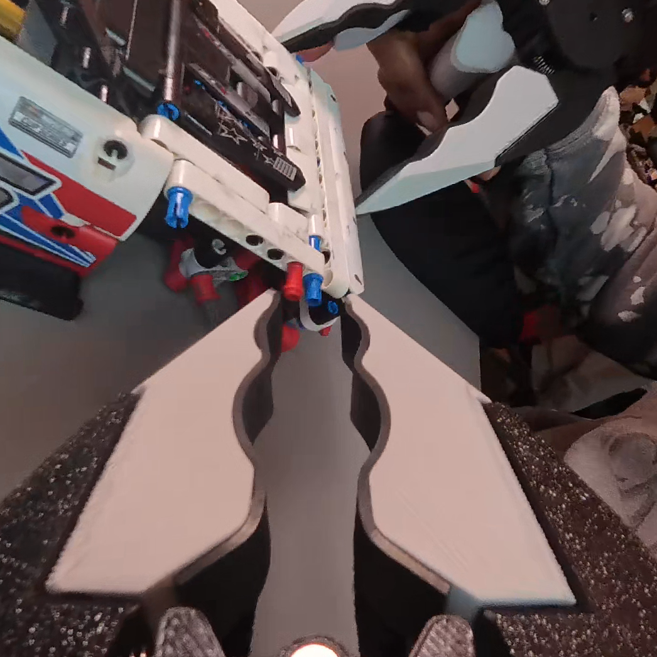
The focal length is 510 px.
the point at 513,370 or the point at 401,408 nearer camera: The point at 401,408
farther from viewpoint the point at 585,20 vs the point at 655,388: The point at 655,388
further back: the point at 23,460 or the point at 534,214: The point at 534,214
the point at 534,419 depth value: 0.37 meters
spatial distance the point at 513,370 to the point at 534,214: 1.79 meters
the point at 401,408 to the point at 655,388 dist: 0.29 meters
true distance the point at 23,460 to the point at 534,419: 0.34 meters
